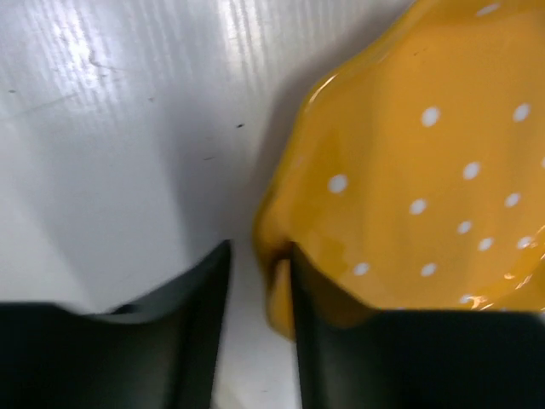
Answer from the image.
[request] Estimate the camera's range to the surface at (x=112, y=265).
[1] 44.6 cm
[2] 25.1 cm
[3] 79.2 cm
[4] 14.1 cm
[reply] [4] 14.1 cm
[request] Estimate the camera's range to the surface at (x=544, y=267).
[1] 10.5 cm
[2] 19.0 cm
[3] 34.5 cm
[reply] [2] 19.0 cm
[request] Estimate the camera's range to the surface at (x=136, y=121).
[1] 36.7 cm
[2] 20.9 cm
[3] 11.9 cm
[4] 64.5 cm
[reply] [3] 11.9 cm
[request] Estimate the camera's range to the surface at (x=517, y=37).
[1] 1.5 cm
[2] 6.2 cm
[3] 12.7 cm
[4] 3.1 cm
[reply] [3] 12.7 cm
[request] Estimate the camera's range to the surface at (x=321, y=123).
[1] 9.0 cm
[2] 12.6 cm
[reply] [2] 12.6 cm
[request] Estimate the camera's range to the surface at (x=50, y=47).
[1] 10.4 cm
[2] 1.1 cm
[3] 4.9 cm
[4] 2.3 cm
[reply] [1] 10.4 cm
